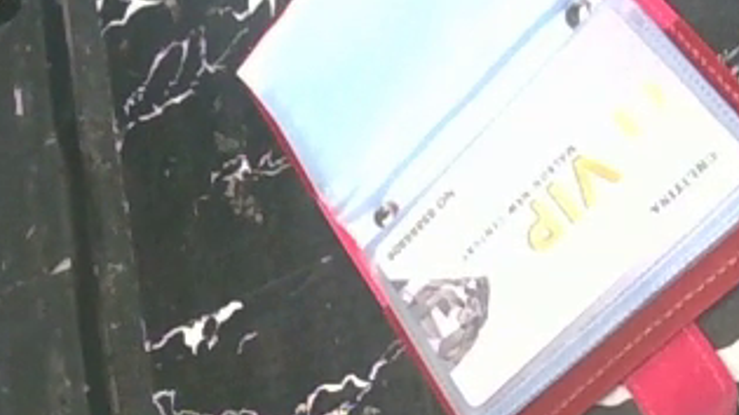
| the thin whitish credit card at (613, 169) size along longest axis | 9.0 centimeters |
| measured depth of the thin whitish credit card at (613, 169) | 23.2 centimeters |
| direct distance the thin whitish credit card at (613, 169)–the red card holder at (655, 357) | 4.4 centimeters |
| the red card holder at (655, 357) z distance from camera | 23.0 centimeters |
